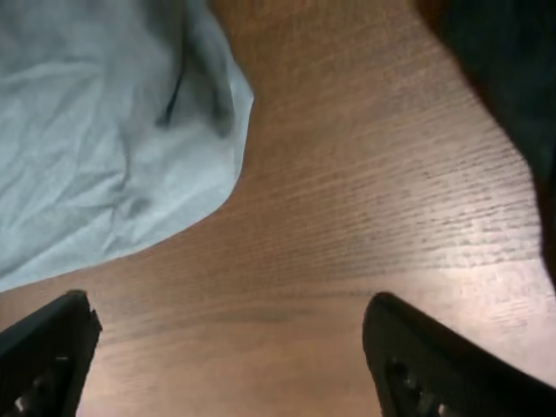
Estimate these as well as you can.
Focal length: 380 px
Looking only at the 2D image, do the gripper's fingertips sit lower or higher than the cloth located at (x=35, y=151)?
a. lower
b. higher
a. lower

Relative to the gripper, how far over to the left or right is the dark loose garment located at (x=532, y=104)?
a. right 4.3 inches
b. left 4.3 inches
a. right 4.3 inches

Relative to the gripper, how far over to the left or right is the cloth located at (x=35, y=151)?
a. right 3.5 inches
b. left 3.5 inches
b. left 3.5 inches

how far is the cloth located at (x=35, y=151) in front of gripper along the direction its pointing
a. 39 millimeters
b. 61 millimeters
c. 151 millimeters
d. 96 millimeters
d. 96 millimeters

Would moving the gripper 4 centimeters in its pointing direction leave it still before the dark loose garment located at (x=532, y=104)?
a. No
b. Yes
b. Yes

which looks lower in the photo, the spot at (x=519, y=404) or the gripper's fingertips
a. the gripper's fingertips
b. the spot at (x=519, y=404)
b. the spot at (x=519, y=404)

